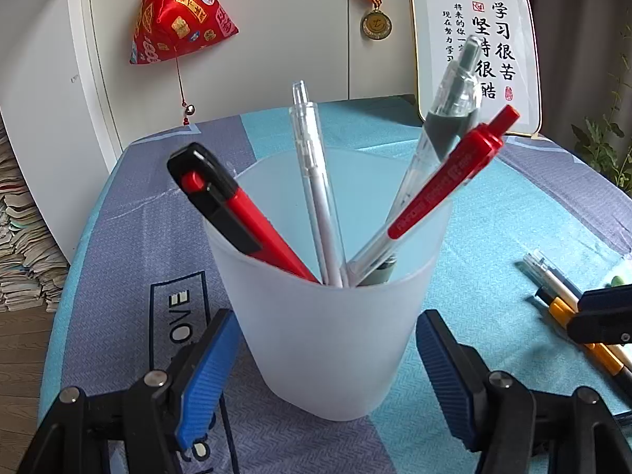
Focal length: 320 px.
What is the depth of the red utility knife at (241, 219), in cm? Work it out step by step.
Physical span: about 1.2 cm
Endpoints: (223, 235), (257, 207)
Apparent span = sqrt((257 - 223)^2 + (235 - 207)^2) = 44 px
Depth = focal length * physical span / apparent span = 320 * 1.2 / 44 = 8.7 cm
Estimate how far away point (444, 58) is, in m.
0.354
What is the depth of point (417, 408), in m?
0.129
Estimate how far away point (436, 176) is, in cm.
8.2
